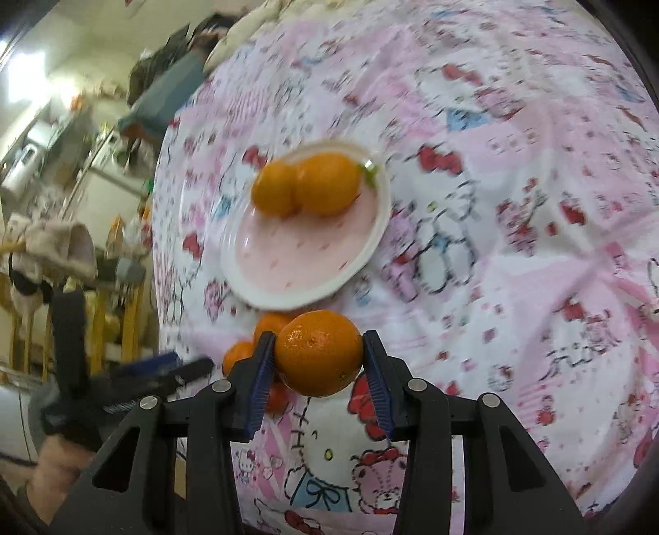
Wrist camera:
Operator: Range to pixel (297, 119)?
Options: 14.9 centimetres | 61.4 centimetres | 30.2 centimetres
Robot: 30.2 centimetres
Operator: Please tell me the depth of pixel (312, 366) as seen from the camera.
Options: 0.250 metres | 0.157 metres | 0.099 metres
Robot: 0.099 metres
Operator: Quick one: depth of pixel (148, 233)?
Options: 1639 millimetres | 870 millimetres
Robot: 1639 millimetres
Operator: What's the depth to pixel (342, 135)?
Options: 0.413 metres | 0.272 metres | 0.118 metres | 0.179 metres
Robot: 0.272 metres
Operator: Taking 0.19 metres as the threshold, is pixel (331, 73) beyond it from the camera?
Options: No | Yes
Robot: Yes
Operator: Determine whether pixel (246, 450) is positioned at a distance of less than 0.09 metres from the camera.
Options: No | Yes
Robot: No
